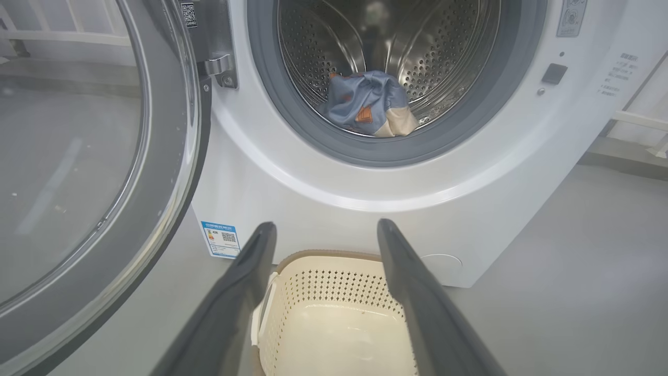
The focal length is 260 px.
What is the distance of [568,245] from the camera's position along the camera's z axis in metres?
0.666

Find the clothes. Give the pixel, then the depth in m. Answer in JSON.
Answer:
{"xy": [367, 102], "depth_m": 0.386}

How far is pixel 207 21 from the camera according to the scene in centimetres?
24.6

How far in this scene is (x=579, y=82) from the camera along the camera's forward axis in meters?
0.270

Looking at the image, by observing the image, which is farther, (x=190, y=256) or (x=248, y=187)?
(x=190, y=256)

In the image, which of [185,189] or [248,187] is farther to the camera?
[248,187]

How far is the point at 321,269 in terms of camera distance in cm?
44.8

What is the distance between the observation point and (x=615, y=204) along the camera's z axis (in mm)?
836

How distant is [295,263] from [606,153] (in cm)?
143.3

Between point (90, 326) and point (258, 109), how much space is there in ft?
0.855

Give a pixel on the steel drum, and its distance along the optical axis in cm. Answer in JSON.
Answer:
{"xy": [418, 41], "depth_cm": 54.8}

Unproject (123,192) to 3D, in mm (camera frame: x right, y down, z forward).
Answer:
(-172, 10, 204)

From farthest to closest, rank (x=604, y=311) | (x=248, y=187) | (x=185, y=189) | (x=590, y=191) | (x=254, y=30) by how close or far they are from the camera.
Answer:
(x=590, y=191) → (x=604, y=311) → (x=248, y=187) → (x=254, y=30) → (x=185, y=189)

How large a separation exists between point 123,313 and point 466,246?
624 millimetres

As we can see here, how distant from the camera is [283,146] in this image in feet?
1.176

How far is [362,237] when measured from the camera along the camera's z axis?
446 millimetres

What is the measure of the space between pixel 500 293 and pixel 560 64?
1.545ft

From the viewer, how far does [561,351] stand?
0.445m

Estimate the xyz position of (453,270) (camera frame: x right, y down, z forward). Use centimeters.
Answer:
(23.3, 17.4, 49.0)
